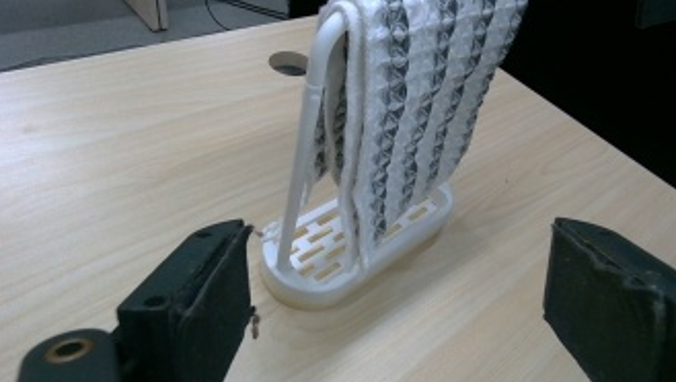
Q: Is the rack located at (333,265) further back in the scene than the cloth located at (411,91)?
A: Yep.
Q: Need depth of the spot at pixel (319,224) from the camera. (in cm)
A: About 33 centimeters.
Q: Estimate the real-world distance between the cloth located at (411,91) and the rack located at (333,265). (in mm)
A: About 147 millimeters.
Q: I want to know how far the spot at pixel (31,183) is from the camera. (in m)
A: About 0.33 meters.
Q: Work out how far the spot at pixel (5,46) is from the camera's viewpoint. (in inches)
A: About 56 inches.
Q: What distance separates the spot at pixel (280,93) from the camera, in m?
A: About 0.45 meters.
